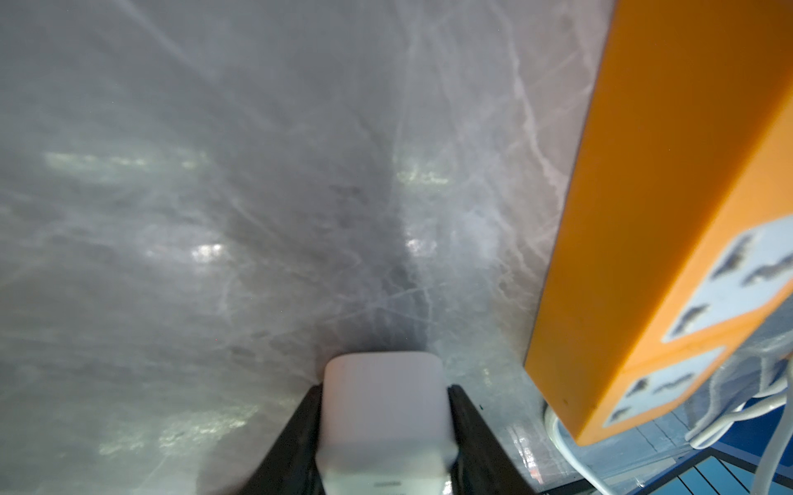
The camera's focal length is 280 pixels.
Compared with the fingertips, the orange power strip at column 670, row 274 sits off to the side by 58 millimetres right.
Aligning the fingers with the orange power strip, as seen in the wrist camera, takes a vertical move of 57 millimetres up.
